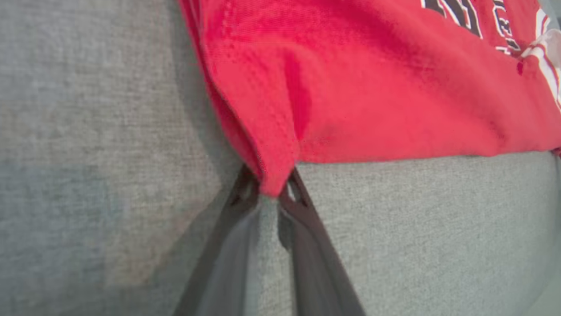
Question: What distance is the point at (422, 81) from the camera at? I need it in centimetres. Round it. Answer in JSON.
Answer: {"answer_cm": 15}

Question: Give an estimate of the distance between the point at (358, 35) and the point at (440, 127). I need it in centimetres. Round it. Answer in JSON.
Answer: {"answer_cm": 7}

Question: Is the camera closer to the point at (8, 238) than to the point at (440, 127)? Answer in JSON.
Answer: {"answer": true}

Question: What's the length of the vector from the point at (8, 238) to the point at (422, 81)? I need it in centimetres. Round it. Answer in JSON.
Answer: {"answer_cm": 17}

